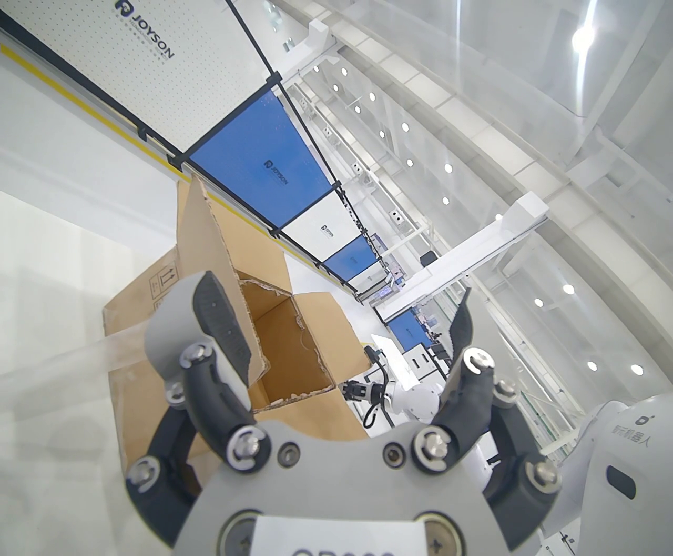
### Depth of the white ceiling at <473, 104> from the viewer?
489.6 centimeters.

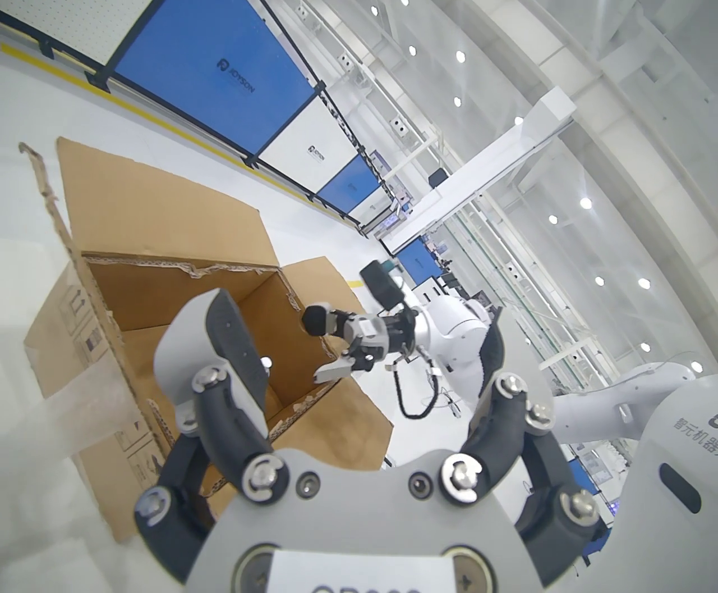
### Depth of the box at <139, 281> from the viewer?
29.2 centimeters.

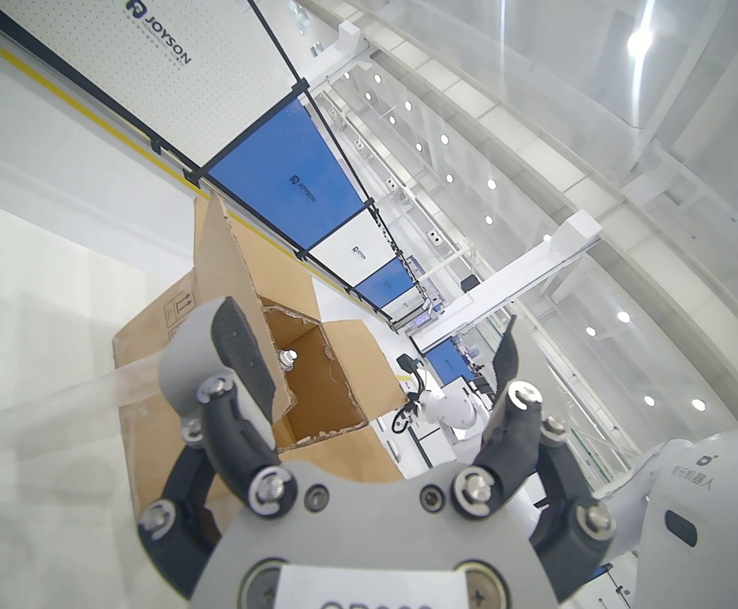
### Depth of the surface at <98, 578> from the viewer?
21.1 centimeters.

